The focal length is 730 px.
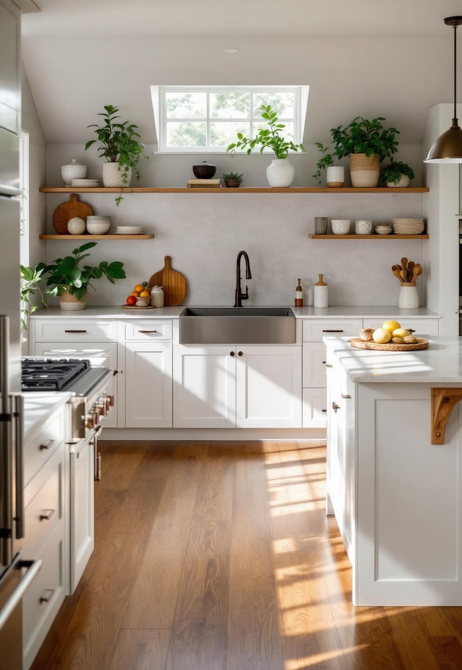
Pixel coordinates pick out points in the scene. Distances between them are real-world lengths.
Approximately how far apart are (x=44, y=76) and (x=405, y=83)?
2.53 metres

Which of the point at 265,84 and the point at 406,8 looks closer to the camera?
the point at 406,8

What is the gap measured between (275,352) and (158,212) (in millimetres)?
1520

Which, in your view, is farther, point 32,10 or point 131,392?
point 131,392

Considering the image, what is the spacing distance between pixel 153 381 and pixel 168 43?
2.28m

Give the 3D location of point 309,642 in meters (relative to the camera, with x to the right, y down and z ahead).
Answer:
(0.28, 1.08, 2.59)

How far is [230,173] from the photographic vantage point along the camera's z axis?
568 cm

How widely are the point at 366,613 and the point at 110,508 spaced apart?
1615 millimetres

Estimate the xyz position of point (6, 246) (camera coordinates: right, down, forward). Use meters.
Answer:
(-0.65, -0.26, 2.12)

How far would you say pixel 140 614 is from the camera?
9.15 feet

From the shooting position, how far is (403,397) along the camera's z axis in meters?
2.82

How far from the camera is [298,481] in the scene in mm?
4406

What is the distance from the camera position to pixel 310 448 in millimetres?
5156

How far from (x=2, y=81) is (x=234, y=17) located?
2.58 meters

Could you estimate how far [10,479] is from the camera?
1.84 m

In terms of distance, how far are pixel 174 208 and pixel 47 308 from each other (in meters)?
1.25

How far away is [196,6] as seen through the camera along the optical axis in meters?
4.07

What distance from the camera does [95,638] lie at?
2.61 metres

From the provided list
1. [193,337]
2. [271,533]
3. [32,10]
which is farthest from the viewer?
[193,337]

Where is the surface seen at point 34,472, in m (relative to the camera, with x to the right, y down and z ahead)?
(-0.61, 0.43, 2.29)

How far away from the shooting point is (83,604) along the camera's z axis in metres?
2.86

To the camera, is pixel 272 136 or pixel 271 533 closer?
pixel 271 533

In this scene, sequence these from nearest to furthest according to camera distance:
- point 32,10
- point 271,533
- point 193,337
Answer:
point 32,10 < point 271,533 < point 193,337
